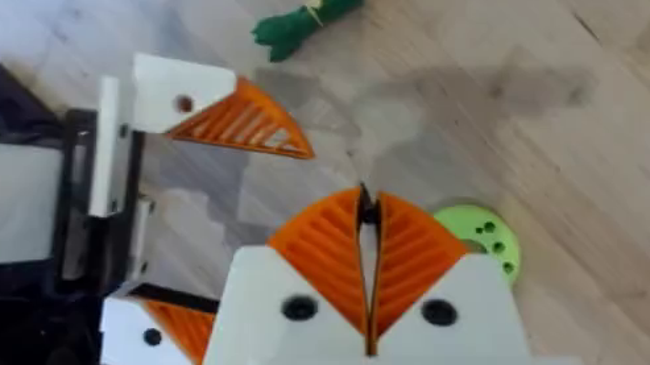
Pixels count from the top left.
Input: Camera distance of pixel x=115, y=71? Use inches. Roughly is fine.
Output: approximately 18 inches
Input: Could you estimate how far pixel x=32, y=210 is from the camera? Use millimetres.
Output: approximately 237 millimetres
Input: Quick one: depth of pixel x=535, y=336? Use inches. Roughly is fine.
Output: approximately 17 inches
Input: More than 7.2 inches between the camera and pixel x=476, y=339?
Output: no
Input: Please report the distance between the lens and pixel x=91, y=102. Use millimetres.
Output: approximately 455 millimetres
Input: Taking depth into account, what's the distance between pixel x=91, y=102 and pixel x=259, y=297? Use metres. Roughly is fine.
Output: approximately 0.40 metres
